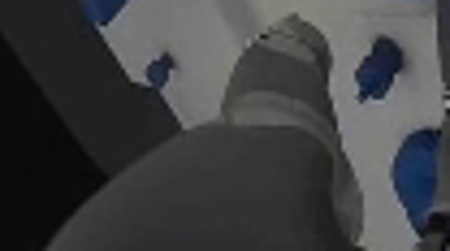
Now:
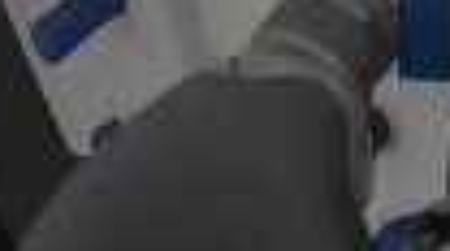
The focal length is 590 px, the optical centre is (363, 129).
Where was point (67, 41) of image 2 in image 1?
[115, 1]
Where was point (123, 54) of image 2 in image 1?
[165, 0]
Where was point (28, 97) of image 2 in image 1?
[89, 40]
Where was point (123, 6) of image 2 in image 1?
out of view
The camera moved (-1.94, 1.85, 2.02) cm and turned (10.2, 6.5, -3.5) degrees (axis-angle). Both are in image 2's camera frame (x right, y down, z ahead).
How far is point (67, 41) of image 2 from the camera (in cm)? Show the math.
Same point in image 1: (115, 1)
Lens distortion: too large to triangulate
Estimated depth ≈ 20.5 cm
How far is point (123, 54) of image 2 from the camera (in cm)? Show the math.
Same point in image 1: (165, 0)
Lens distortion: too large to triangulate
Estimated depth ≈ 24.6 cm
